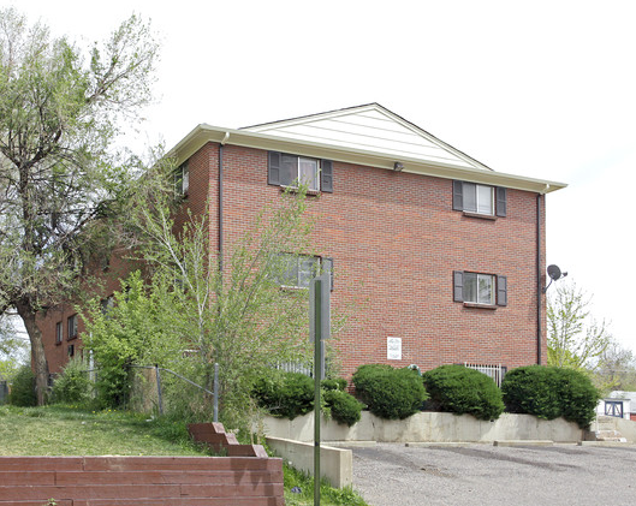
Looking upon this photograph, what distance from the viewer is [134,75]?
21984 mm

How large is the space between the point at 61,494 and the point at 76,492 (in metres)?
0.16

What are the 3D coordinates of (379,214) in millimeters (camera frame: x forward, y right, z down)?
(23849, 1766, -1109)

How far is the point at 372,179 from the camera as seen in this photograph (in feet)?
78.4

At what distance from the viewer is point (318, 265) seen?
14102 millimetres

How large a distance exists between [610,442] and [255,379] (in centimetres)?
1309

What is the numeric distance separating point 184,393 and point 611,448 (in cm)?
1255

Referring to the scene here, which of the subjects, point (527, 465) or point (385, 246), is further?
point (385, 246)

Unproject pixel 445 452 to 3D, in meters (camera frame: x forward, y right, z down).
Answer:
(17.90, 2.73, 4.28)

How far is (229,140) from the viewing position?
70.4ft

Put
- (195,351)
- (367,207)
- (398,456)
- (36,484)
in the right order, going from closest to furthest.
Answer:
(36,484)
(195,351)
(398,456)
(367,207)

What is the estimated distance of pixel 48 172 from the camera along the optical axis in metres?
21.5

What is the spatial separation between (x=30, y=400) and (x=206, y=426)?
1669 cm

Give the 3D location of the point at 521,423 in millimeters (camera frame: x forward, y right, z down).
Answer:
(22113, 5381, 4520)

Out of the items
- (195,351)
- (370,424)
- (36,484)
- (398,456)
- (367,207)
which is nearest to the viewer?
(36,484)

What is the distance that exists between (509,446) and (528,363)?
582 cm

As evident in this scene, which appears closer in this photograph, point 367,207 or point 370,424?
point 370,424

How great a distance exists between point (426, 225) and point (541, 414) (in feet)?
20.6

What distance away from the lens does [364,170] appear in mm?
23787

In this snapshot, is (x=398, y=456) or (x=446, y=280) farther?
(x=446, y=280)

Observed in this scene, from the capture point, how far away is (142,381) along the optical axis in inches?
703

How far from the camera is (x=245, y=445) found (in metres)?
11.1

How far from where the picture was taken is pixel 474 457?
57.1ft
